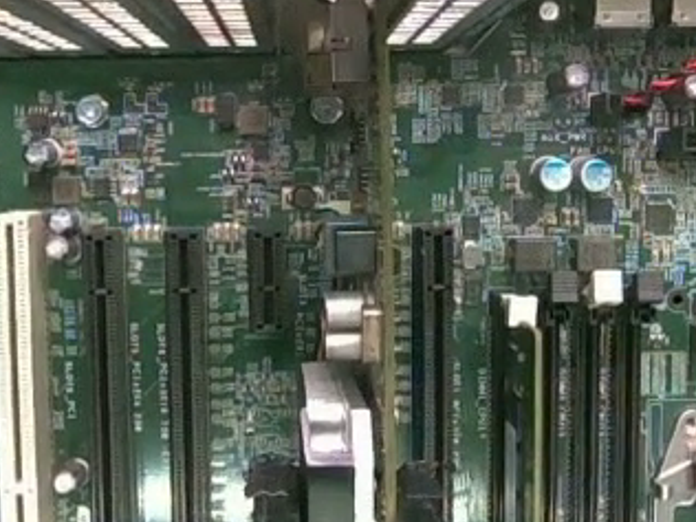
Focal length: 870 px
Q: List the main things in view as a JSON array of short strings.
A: ["green motherboard", "upright expansion card", "black expansion slots", "white expansion slot", "memory slots", "capacitors", "red wire", "metal vents"]
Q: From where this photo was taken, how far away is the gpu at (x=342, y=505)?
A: 14.2cm
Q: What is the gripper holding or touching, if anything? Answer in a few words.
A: No gripper is visible
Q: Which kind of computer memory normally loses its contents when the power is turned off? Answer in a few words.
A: RAM, or volatile memory
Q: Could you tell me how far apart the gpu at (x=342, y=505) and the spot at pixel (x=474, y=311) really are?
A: 9.1cm
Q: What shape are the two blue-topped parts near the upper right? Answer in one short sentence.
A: They are round, like short cylinders.
